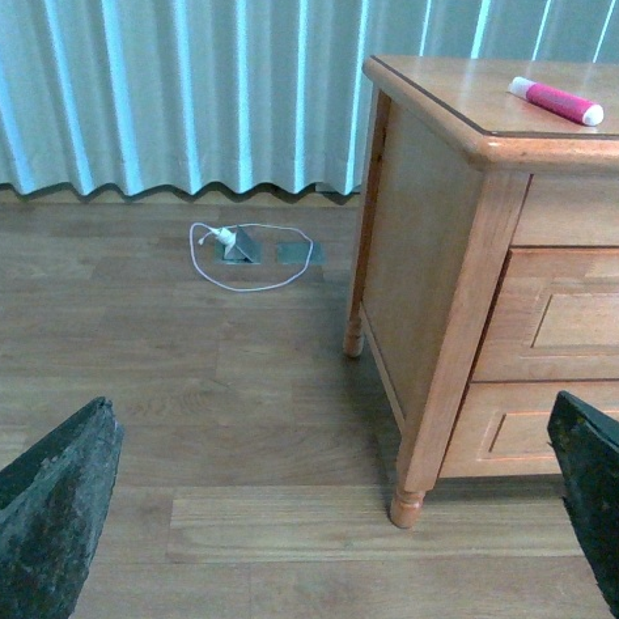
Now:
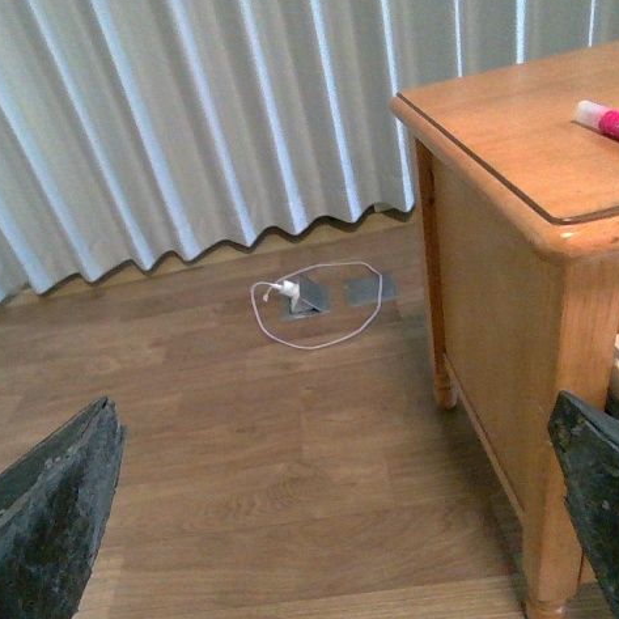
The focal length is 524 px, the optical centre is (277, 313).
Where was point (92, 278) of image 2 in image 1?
[24, 191]
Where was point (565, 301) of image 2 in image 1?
[479, 204]
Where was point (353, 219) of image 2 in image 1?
[295, 190]
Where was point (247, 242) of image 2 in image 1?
[192, 190]
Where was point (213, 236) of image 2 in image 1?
[158, 177]
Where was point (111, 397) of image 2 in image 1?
[32, 299]
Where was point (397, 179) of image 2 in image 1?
[342, 163]
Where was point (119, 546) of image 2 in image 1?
[25, 425]
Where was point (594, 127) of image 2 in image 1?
[522, 96]
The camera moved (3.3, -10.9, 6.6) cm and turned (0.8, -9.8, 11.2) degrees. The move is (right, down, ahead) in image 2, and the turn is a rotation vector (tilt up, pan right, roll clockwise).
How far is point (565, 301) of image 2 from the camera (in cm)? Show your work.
In image 1: (479, 204)
Lens distortion: small
Corrected for the turn = (479, 204) rotated by (-0.8, 9.8, -11.2) degrees = (561, 154)
Shift in y = 154 - 301 = -147 px
Pixels from centre = 154 - 313 = -159 px
Depth = (focal length * move down - pixels from centre * move ahead) / shift = (524 * (-10.9) - (-159) * 6.6) / (-147) = (-5711.6 - (-1049.4)) / (-147) = -4662.2 / (-147) = 31.7 cm
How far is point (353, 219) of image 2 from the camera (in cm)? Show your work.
In image 1: (295, 190)
Lens distortion: small
Corrected for the turn = (295, 190) rotated by (-0.8, 9.8, -11.2) degrees = (361, 186)
Shift in y = 186 - 219 = -33 px
Pixels from centre = 186 - 313 = -127 px
Depth = (focal length * move down - pixels from centre * move ahead) / shift = (524 * (-10.9) - (-127) * 6.6) / (-33) = (-5711.6 - (-838.2)) / (-33) = -4873.4 / (-33) = 147.7 cm
